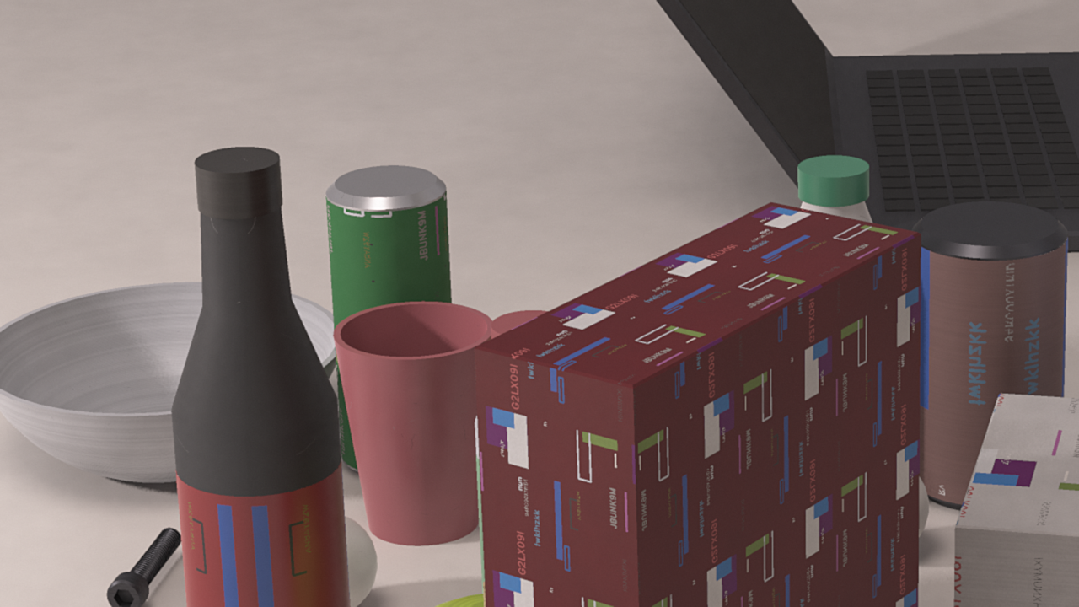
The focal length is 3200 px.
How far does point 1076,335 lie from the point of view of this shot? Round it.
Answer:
5ft
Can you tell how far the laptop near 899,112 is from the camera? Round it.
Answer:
6ft
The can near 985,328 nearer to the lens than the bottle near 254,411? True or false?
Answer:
false
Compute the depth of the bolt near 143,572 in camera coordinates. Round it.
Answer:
4ft
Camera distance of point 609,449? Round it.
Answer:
3ft
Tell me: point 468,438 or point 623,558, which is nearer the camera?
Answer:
point 623,558
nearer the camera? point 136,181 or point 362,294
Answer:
point 362,294
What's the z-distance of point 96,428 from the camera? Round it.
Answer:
5ft
